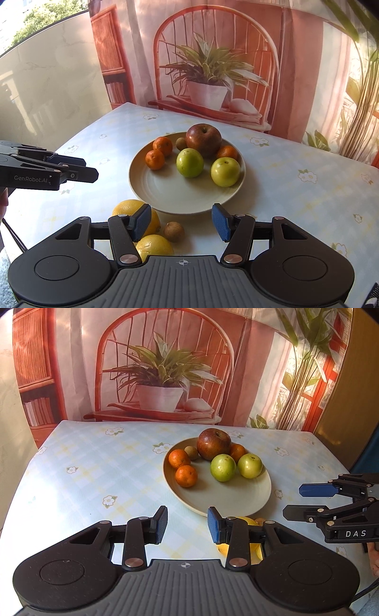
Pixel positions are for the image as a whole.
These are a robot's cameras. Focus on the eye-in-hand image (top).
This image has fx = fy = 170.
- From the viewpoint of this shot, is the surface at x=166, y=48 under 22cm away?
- Nope.
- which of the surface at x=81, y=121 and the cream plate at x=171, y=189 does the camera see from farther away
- The surface at x=81, y=121.
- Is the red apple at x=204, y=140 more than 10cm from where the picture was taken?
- Yep.
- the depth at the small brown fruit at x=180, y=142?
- 34.4cm.
